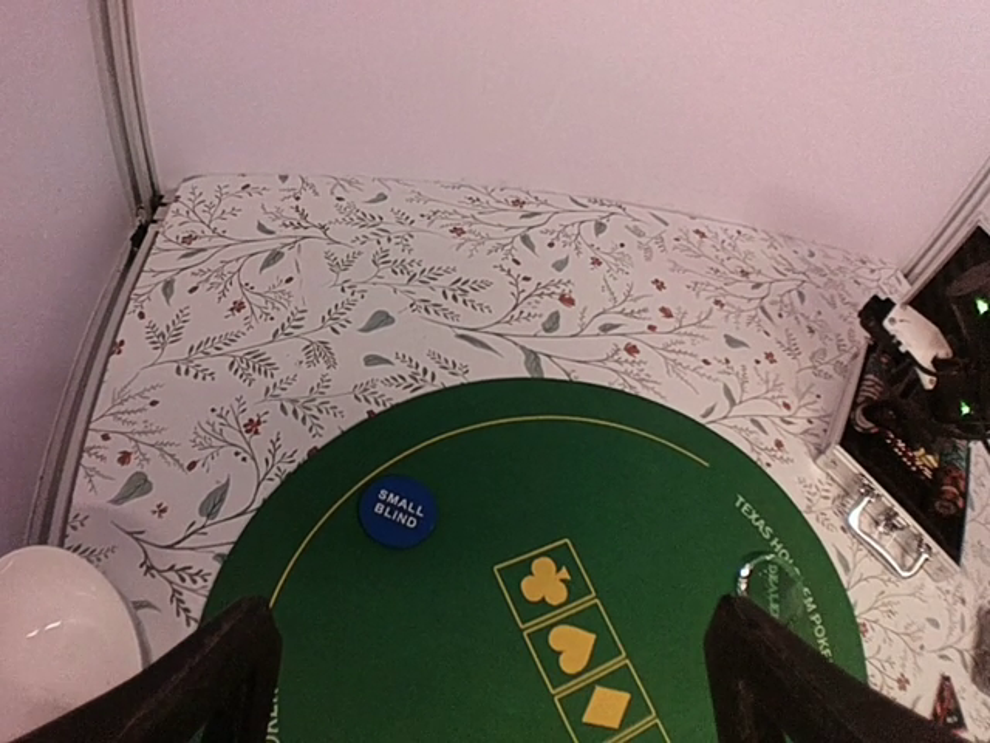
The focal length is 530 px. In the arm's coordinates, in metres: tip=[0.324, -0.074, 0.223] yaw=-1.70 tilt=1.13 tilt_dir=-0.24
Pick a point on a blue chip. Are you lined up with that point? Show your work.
Blue chip: at (396, 510)
Spot straight below the gripper: (408, 687)
Offset right in the picture ≈ -0.014 m
Offset up in the picture ≈ 0.110 m
Picture right, in the arm's axes = (cos(yaw), sin(yaw)) = (cos(-1.70), sin(-1.70)) = (-0.129, -0.992)
Picture up, in the arm's axes = (-sin(yaw), cos(yaw)) = (0.992, -0.129)
Move = offset right * picture right + offset up * picture up = -0.014 * (-0.129, -0.992) + 0.110 * (0.992, -0.129) = (0.111, 0.000) m
Goal = tip + move = (0.324, -0.074) + (0.111, 0.000) = (0.435, -0.074) m
Length of the move = sqrt(0.111^2 + 0.000^2) = 0.111 m
Lined up (within 0.02 m)? 0.111 >= 0.02, so no
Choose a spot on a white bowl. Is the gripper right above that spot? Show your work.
White bowl: at (70, 646)
Spot straight below the gripper: (408, 687)
Offset right in the picture ≈ -0.200 m
Offset up in the picture ≈ -0.016 m (measured parallel to the ground, though from here the point appears above the landing spot)
Picture right, in the arm's axes = (cos(yaw), sin(yaw)) = (cos(-1.70), sin(-1.70)) = (-0.129, -0.992)
Picture up, in the arm's axes = (-sin(yaw), cos(yaw)) = (0.992, -0.129)
Move = offset right * picture right + offset up * picture up = -0.200 * (-0.129, -0.992) + (-0.016) * (0.992, -0.129) = (0.010, 0.200) m
Goal = tip + move = (0.324, -0.074) + (0.010, 0.200) = (0.334, 0.126) m
Length of the move = sqrt(0.010^2 + 0.200^2) = 0.200 m
Lined up (within 0.02 m)? 0.200 >= 0.02, so no
